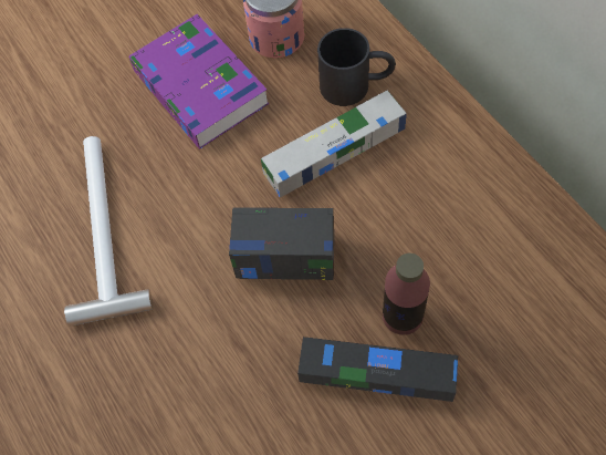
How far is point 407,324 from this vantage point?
3.457 ft

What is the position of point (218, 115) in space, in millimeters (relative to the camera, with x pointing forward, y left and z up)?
(1207, 119, 157)

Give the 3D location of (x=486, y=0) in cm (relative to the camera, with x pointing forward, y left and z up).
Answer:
(135.6, -28.3, 35.1)

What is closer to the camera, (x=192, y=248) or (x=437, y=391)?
(x=437, y=391)

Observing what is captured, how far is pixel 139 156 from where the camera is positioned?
48.23 inches

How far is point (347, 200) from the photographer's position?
1.175m

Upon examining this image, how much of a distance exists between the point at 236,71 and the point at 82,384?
19.22 inches

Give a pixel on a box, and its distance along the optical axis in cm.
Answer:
[333,143], 117.1 cm

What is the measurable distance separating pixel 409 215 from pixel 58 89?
56.1 centimetres

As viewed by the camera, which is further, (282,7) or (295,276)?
(282,7)

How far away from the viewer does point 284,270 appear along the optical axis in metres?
1.102

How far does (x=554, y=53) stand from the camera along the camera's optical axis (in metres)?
1.279

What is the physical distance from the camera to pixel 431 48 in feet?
5.231

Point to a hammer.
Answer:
(103, 252)

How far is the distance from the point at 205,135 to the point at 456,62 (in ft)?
1.809

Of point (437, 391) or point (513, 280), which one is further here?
point (513, 280)

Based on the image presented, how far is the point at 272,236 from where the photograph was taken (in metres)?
1.073

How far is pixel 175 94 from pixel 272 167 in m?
0.192

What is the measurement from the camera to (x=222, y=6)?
134.3cm
